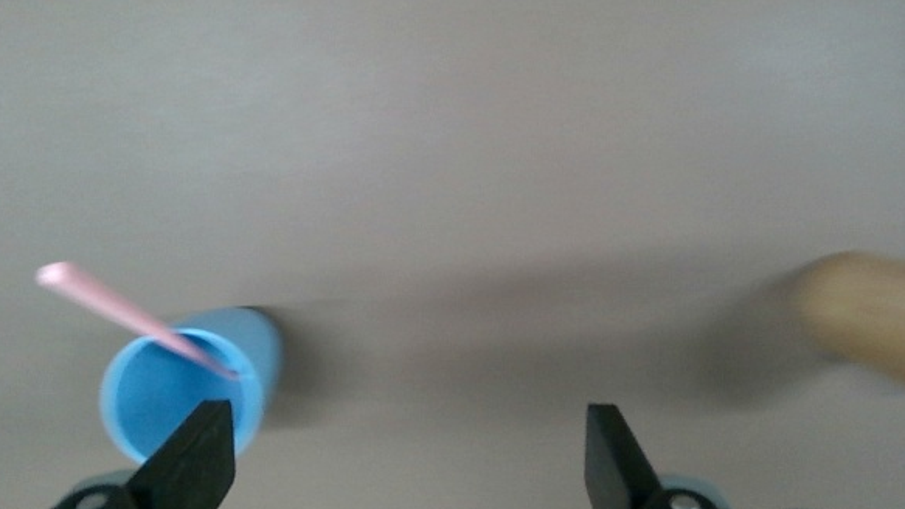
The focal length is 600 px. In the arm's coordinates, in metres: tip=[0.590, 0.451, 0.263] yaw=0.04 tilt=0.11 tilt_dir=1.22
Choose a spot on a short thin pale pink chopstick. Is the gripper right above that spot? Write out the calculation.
Short thin pale pink chopstick: pixel (64, 278)
Where the gripper would land: (422, 278)
Offset right in the picture: about -0.153 m
Offset up in the picture: about 0.027 m
Picture right, in the arm's axes = (cos(yaw), sin(yaw)) = (cos(0.04), sin(0.04)) = (0.999, 0.040)
Picture up, in the arm's axes = (-sin(yaw), cos(yaw)) = (-0.040, 0.999)
Move = offset right * picture right + offset up * picture up = -0.153 * (0.999, 0.040) + 0.027 * (-0.040, 0.999) = (-0.154, 0.021) m
New position = tip + move = (0.590, 0.451) + (-0.154, 0.021) = (0.436, 0.472) m
Distance to move = sqrt((-0.154)^2 + 0.021^2) = 0.155 m
Lined up (within 0.02 m)? 0.155 >= 0.02, so no
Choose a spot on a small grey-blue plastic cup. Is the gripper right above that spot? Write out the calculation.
Small grey-blue plastic cup: pixel (152, 387)
Where the gripper would land: (422, 278)
Offset right in the picture: about -0.161 m
Offset up in the picture: about -0.053 m
Picture right, in the arm's axes = (cos(yaw), sin(yaw)) = (cos(0.04), sin(0.04)) = (0.999, 0.040)
Picture up, in the arm's axes = (-sin(yaw), cos(yaw)) = (-0.040, 0.999)
Move = offset right * picture right + offset up * picture up = -0.161 * (0.999, 0.040) + (-0.053) * (-0.040, 0.999) = (-0.159, -0.059) m
New position = tip + move = (0.590, 0.451) + (-0.159, -0.059) = (0.431, 0.392) m
Distance to move = sqrt((-0.159)^2 + (-0.059)^2) = 0.170 m
Lined up (within 0.02 m)? 0.170 >= 0.02, so no
